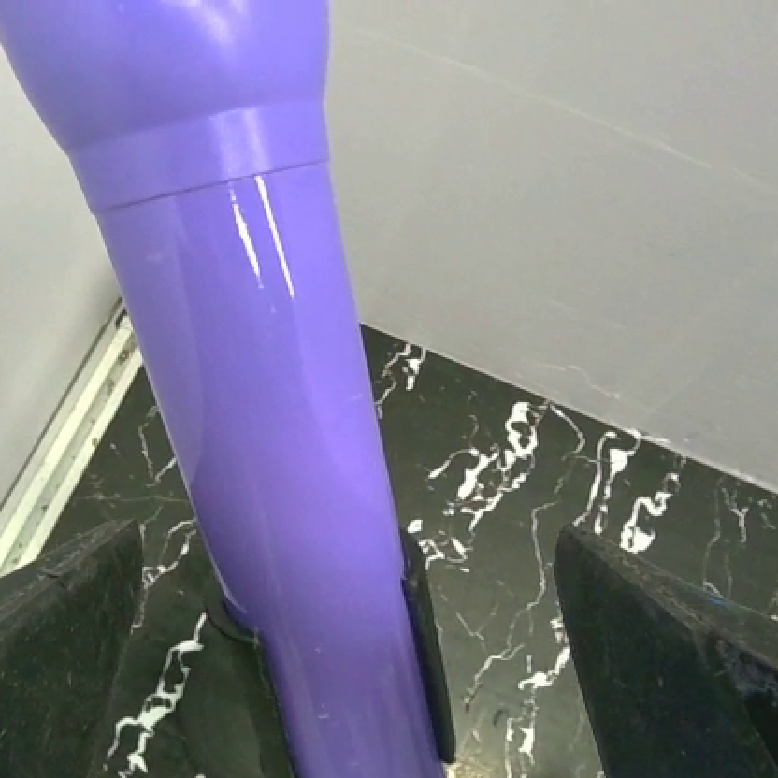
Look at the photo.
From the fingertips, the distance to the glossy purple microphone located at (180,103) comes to 0.089 m.
